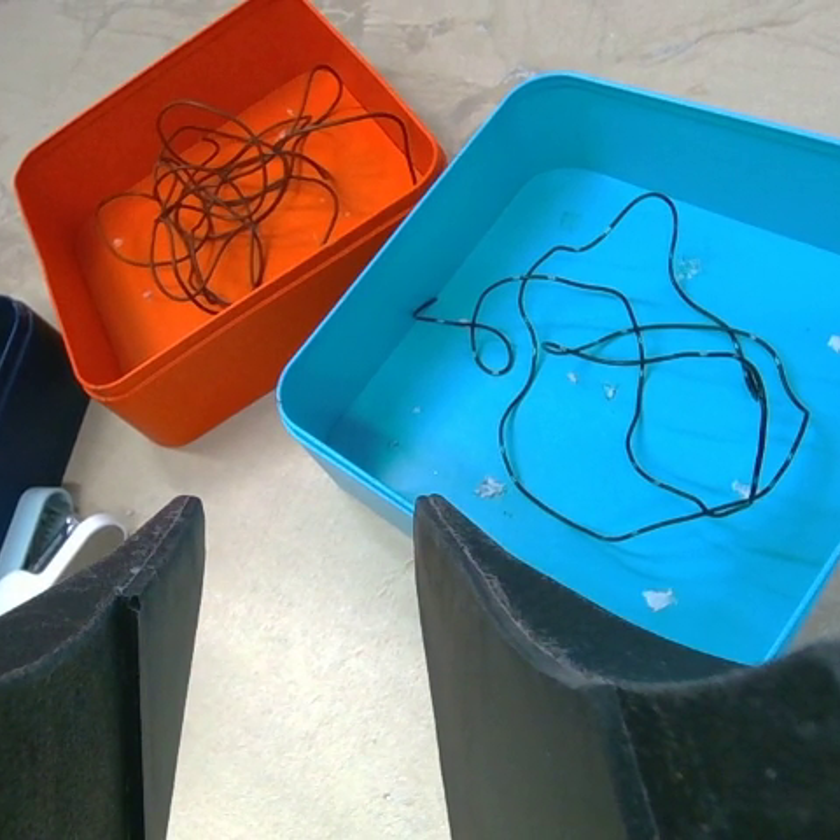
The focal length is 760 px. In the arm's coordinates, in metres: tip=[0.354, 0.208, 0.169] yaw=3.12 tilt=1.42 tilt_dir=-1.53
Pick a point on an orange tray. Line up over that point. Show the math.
Orange tray: at (174, 363)
Going straight down, the gripper lands at: (467, 667)
Error right in the image ≈ -0.101 m
Error up in the image ≈ 0.121 m
Image right, in the arm's axes = (cos(yaw), sin(yaw)) = (cos(3.12), sin(3.12)) = (-1.000, 0.022)
Image up, in the arm's axes = (-sin(yaw), cos(yaw)) = (-0.022, -1.000)
Move = error right × image right + error up × image up = -0.101 × (-1.000, 0.022) + 0.121 × (-0.022, -1.000) = (0.098, -0.123) m
Target = tip + move = (0.354, 0.208) + (0.098, -0.123) = (0.452, 0.085) m
Distance to move = √(0.098² + (-0.123)²) = 0.157 m
Lined up to begin with (within 0.02 m)? 0.157 ≥ 0.02, so no
